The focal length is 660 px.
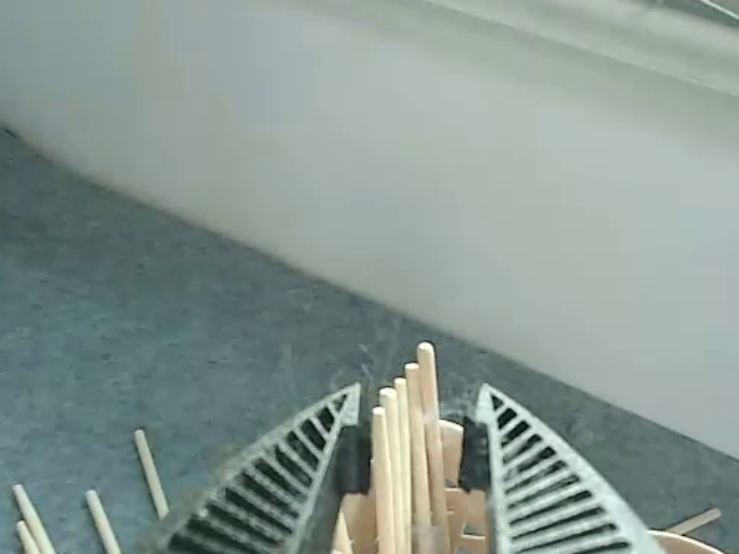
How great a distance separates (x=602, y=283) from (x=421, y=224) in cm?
13.5

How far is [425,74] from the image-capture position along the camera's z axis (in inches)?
16.39

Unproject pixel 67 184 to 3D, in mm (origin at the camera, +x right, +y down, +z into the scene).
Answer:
(-275, -84, 629)

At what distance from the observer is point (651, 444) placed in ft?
1.49

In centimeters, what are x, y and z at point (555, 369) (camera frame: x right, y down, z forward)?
(14.0, 6.9, 49.2)

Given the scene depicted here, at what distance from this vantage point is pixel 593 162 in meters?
0.39

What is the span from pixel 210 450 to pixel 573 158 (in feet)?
0.93

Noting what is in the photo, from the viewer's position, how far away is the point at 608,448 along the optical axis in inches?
17.58

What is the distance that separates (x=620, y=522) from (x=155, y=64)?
0.52 m

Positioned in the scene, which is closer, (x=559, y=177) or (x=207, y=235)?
(x=559, y=177)

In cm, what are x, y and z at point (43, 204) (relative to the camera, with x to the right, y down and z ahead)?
(-28.2, -6.3, 60.0)

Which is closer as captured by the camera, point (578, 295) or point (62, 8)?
point (578, 295)

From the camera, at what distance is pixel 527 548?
86mm

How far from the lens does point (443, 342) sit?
1.685 feet

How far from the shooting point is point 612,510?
0.09m

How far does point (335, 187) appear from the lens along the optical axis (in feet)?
1.66

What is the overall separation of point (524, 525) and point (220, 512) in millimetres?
42

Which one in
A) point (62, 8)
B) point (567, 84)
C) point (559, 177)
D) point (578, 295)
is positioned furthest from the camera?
point (62, 8)

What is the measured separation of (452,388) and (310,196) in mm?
184

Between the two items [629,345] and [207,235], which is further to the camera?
[207,235]

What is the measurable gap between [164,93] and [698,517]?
0.49 meters

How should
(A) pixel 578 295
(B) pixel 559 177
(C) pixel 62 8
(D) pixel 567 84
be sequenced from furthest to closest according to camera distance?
(C) pixel 62 8, (A) pixel 578 295, (B) pixel 559 177, (D) pixel 567 84

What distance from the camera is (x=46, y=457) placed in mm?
398
